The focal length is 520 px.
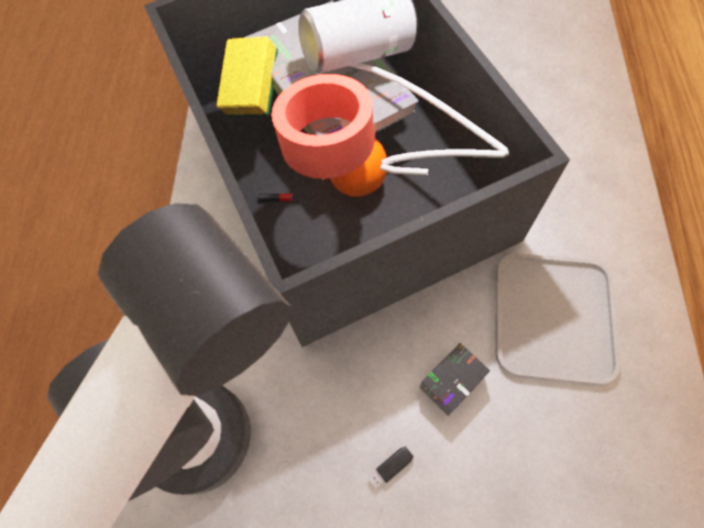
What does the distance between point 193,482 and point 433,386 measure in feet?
0.850

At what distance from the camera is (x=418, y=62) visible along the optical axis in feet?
2.214

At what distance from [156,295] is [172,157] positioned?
163.3cm

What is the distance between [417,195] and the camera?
26.43 inches

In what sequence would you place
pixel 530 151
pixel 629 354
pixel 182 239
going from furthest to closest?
pixel 629 354
pixel 530 151
pixel 182 239

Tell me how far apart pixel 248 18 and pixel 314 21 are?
0.163 metres

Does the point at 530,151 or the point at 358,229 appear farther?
the point at 358,229

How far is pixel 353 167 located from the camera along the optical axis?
53.9cm

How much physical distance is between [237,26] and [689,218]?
70.2 cm

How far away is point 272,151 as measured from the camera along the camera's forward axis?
27.95 inches

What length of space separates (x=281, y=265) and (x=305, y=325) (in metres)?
0.123

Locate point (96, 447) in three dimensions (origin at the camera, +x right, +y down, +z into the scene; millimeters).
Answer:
(-158, 113, 320)

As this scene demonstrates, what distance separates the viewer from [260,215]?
0.670 m

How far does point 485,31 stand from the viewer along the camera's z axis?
787 millimetres

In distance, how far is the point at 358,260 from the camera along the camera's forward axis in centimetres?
45.9

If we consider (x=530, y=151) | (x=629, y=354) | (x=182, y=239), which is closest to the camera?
(x=182, y=239)

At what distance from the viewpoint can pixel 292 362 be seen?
23.31 inches

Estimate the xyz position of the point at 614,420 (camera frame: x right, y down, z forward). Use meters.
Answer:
(0.277, 0.166, 0.551)

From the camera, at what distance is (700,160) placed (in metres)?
0.753

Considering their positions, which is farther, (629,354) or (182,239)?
(629,354)

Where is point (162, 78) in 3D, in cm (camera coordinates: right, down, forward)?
(-71.9, -70.1, 196.2)

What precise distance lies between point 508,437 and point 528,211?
0.788ft
